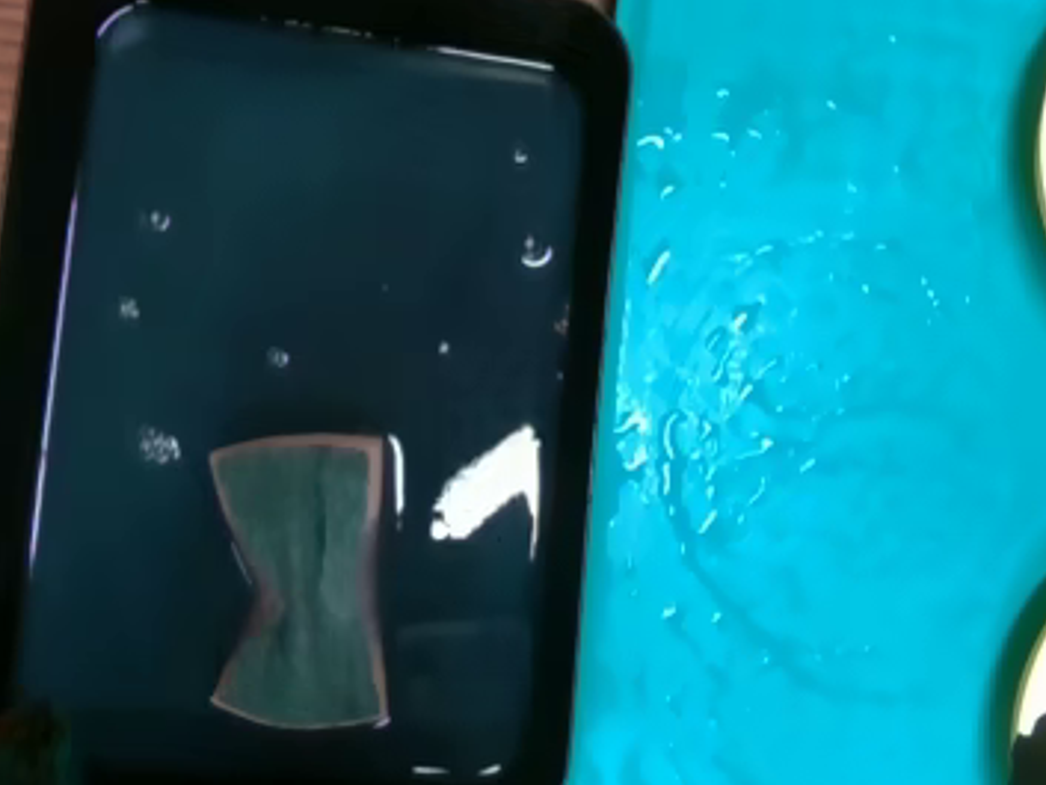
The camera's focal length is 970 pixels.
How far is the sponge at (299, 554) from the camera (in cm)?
30.0
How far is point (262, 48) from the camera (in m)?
0.33
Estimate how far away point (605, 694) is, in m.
0.34
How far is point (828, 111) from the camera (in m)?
0.36
